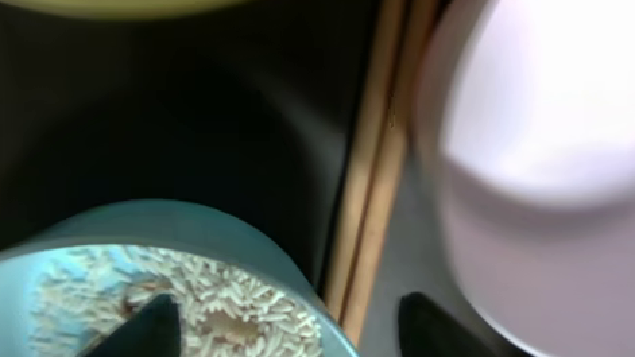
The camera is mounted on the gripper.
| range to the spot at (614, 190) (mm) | 148 |
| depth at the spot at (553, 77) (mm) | 132 |
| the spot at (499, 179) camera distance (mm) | 142 |
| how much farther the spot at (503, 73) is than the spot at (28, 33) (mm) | 22 |
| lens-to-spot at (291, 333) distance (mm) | 135 |
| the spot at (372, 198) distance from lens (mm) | 136 |
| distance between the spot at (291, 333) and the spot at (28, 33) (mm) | 112 |
